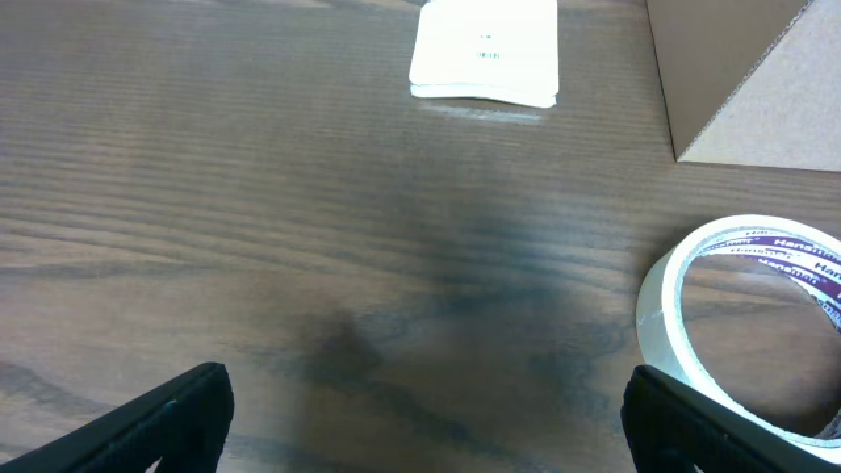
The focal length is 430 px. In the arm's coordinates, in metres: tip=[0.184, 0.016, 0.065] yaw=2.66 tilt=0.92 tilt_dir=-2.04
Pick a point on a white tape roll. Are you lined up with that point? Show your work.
White tape roll: at (775, 241)
Going straight down, the gripper lands at: (425, 414)
Gap right in the image ≈ 0.145 m
Gap up in the image ≈ 0.064 m
Image right, in the arm's axes = (cos(yaw), sin(yaw)) = (cos(2.66), sin(2.66)) = (-0.886, 0.463)
Image up, in the arm's axes = (-sin(yaw), cos(yaw)) = (-0.463, -0.886)
Move = gap right * image right + gap up * image up = 0.145 * (-0.886, 0.463) + 0.064 * (-0.463, -0.886) = (-0.158, 0.010) m
New position = tip + move = (0.184, 0.016) + (-0.158, 0.010) = (0.026, 0.026) m
Distance to move = sqrt((-0.158)^2 + 0.010^2) = 0.158 m
Lined up (within 0.02 m)? 0.158 >= 0.02, so no
